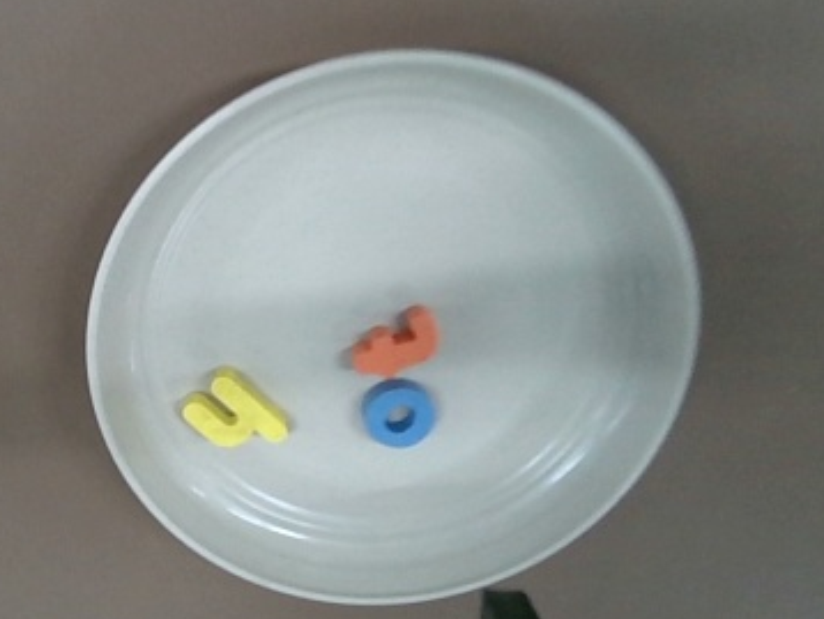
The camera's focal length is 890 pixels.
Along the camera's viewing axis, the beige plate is 28.7 centimetres out.
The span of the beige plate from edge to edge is 19.7 centimetres.
